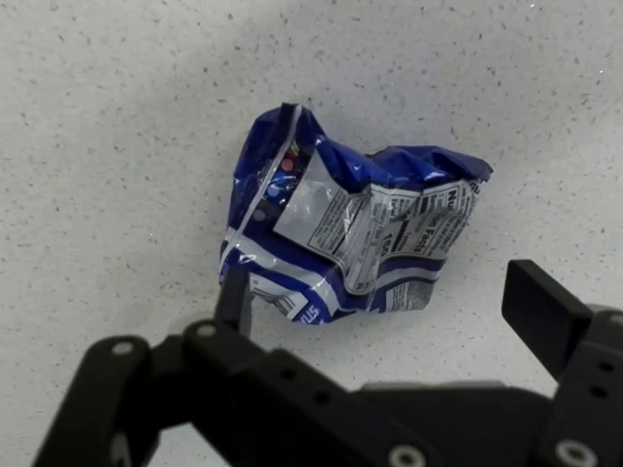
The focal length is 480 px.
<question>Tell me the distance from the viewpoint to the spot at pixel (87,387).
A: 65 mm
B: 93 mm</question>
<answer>B</answer>
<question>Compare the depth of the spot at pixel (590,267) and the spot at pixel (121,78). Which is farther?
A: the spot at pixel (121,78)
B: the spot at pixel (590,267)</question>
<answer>B</answer>
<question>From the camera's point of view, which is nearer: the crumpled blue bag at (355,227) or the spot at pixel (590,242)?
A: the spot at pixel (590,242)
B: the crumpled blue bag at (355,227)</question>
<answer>B</answer>
